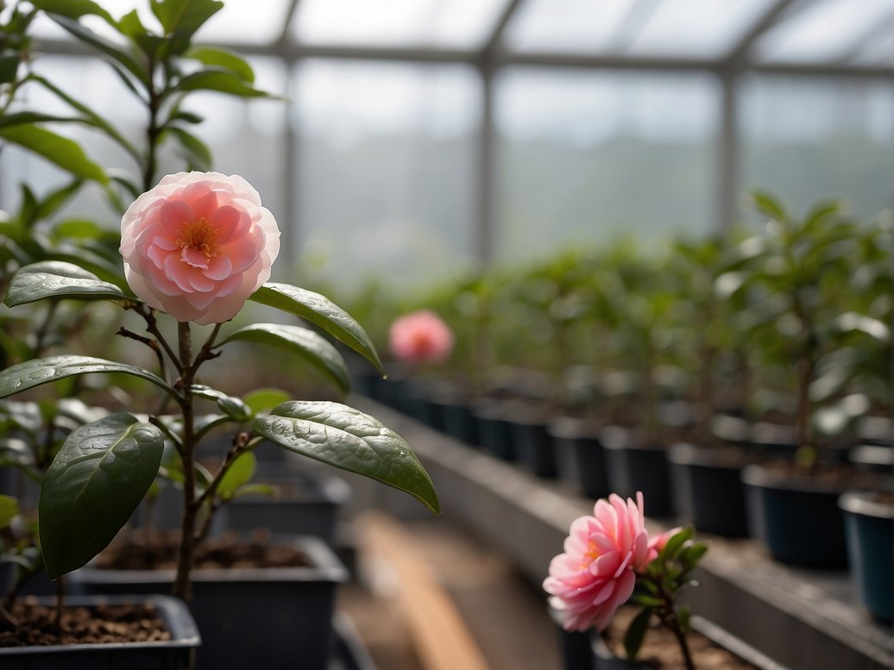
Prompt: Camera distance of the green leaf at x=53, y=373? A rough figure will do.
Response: 74 cm from the camera.

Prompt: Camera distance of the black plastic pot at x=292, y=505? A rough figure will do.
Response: 126 cm from the camera.

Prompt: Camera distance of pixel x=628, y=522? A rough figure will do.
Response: 80 cm from the camera.

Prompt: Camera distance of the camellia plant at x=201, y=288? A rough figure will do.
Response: 74 cm from the camera.

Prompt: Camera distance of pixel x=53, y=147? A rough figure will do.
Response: 95 cm from the camera.

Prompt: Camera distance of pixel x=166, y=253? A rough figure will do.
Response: 74 cm from the camera.

